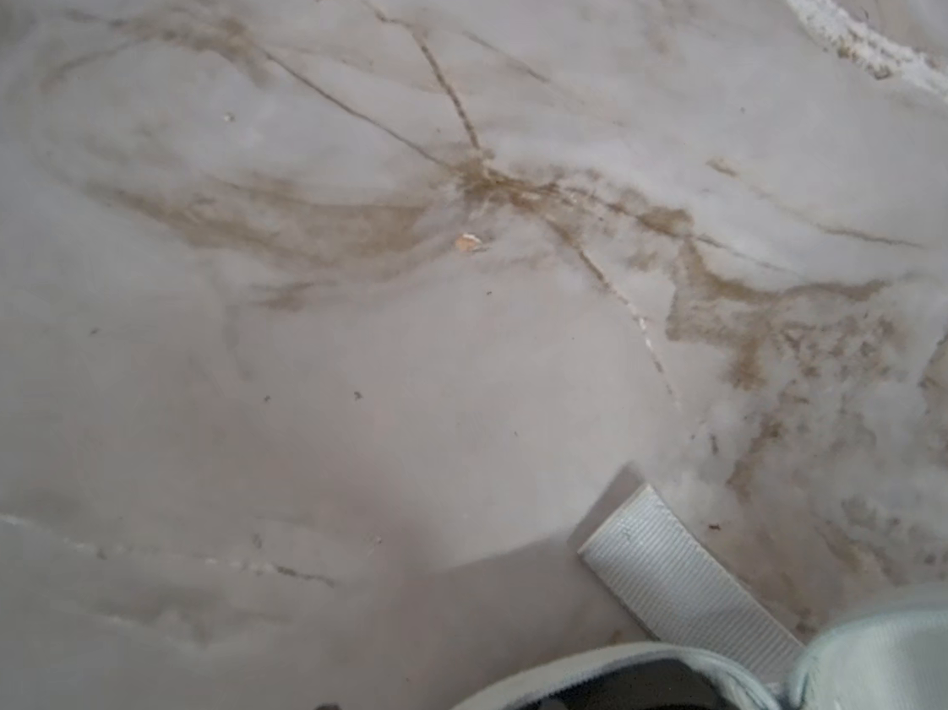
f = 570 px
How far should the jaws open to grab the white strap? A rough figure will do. Approximately 23 mm
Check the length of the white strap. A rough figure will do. Approximately 57 mm
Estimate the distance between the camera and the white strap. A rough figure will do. Approximately 130 mm
